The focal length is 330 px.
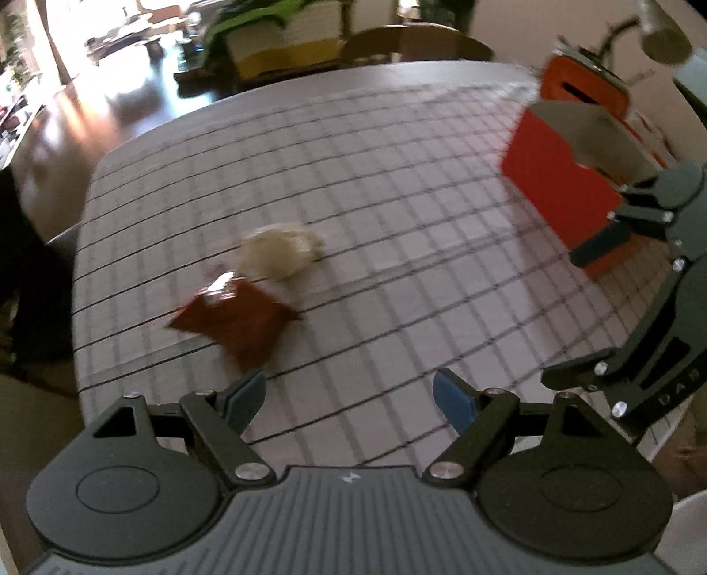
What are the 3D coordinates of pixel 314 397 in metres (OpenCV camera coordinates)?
(-0.030, 0.087, 0.266)

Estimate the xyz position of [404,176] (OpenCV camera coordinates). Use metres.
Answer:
(0.068, -0.145, 0.391)

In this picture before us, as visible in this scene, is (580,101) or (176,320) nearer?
(176,320)

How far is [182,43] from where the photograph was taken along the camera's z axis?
1816mm

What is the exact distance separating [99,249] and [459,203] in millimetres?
456

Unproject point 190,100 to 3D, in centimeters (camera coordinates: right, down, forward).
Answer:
(-110.8, -134.2, 182.3)

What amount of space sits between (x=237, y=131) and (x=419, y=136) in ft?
0.880

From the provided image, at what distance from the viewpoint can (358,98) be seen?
0.478 m

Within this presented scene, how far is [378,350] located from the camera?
11.31 inches

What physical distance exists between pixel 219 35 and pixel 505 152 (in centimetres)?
169.9

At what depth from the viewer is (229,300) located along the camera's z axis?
0.794 ft

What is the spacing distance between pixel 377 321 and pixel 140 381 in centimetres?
23.5

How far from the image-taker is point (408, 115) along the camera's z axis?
460 mm

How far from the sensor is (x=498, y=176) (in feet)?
1.328

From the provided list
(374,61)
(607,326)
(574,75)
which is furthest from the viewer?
(374,61)

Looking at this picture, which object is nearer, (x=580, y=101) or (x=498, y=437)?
(x=498, y=437)

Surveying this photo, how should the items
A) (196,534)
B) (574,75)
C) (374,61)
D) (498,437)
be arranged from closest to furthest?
(196,534), (498,437), (574,75), (374,61)

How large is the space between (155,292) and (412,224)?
0.288 m

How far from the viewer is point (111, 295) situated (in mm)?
301

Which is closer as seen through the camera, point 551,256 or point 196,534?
point 196,534

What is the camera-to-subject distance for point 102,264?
1.046 feet

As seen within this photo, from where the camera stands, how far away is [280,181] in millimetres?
379

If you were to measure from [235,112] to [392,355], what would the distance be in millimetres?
446
